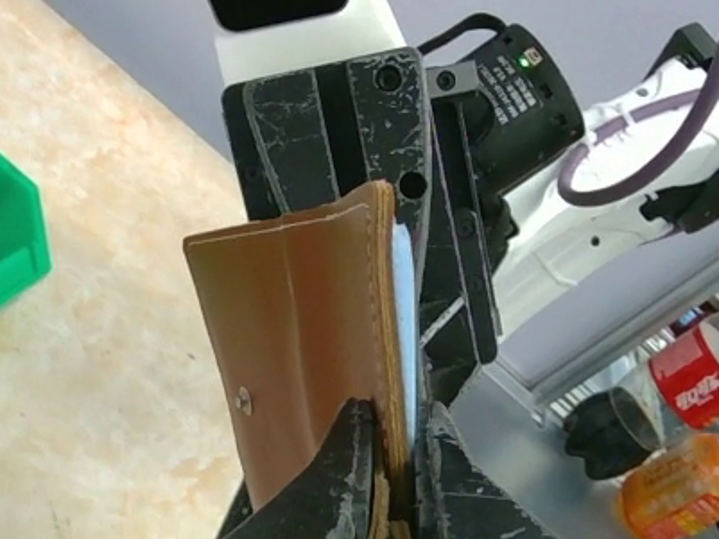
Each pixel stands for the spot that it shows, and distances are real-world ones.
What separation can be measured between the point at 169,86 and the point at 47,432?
469mm

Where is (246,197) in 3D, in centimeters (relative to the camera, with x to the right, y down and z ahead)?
(-3.4, -2.1, 23.9)

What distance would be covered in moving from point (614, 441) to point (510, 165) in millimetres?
698

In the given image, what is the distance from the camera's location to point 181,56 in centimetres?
85.2

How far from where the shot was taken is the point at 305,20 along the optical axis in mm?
246

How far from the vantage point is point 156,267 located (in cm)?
68.6

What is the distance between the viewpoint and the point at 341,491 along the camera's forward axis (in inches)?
3.99

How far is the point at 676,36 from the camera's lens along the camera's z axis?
47.1 centimetres

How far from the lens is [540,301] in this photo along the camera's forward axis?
0.58m

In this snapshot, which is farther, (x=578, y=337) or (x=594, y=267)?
(x=578, y=337)

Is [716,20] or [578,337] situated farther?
[578,337]

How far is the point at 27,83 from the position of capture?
72.2cm

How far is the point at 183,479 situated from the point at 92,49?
0.49 metres

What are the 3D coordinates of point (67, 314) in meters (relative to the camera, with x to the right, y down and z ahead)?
(-0.217, 0.034, 0.586)

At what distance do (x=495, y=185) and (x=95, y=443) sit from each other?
347mm

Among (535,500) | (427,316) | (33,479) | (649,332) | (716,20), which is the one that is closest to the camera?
(535,500)

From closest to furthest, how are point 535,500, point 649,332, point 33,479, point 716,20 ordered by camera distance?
1. point 535,500
2. point 33,479
3. point 716,20
4. point 649,332

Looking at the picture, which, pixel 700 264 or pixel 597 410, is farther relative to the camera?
pixel 597 410

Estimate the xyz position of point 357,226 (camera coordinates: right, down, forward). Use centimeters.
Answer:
(0.0, -0.7, 13.9)

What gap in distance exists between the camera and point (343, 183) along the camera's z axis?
0.23m

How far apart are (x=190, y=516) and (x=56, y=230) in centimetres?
25.5

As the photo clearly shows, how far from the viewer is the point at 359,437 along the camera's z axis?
12.4 centimetres

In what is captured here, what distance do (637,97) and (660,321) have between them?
1.761 ft
